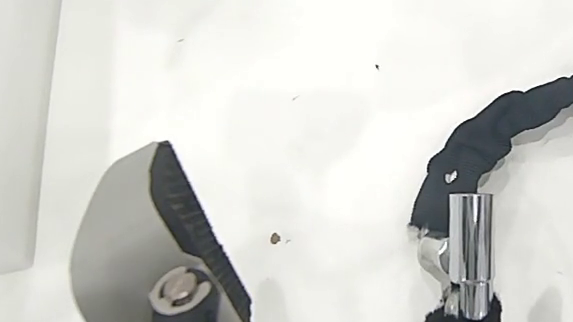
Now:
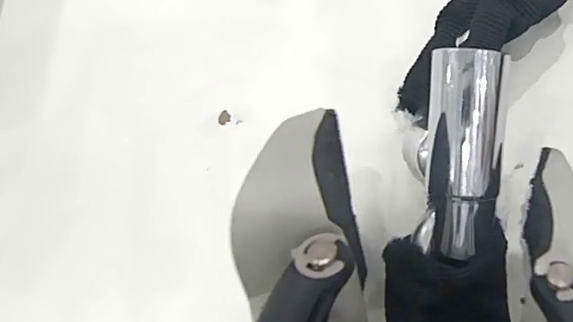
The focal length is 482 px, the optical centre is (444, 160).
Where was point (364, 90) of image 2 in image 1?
[380, 213]
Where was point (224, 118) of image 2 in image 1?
[275, 239]
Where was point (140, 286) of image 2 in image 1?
out of view
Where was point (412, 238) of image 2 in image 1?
[443, 309]
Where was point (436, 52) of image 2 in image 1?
[448, 194]
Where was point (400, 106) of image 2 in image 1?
[410, 223]
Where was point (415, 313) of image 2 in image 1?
out of view
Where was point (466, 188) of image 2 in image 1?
[478, 275]
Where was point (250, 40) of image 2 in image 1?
[287, 179]
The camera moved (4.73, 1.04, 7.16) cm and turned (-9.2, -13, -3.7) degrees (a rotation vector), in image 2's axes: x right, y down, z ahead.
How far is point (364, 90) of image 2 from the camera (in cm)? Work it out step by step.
Same point in image 1: (380, 213)
Lens distortion: small
Without the rotation = (380, 213) rotated by (9.2, 13, 3.7) degrees = (489, 134)
Shift in x = 489 - 364 = 125 px
Pixels from centre = 489 - 444 = 45 px
Depth = (focal length * move right - pixels from centre * move ahead) / shift = (482 * 4.73 - 45 * 7.16) / 125 = (2279.86 - 322.2) / 125 = 1957.66 / 125 = 15.7 cm
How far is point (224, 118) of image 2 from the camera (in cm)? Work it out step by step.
Same point in image 1: (275, 239)
Lens distortion: small
Without the rotation = (275, 239) rotated by (9.2, 13, 3.7) degrees = (390, 152)
Shift in x = 390 - 224 = 166 px
Pixels from centre = 390 - 444 = -54 px
Depth = (focal length * move right - pixels from centre * move ahead) / shift = (482 * 4.73 - (-54) * 7.16) / 166 = (2279.86 - (-386.64)) / 166 = 2666.5 / 166 = 16.1 cm
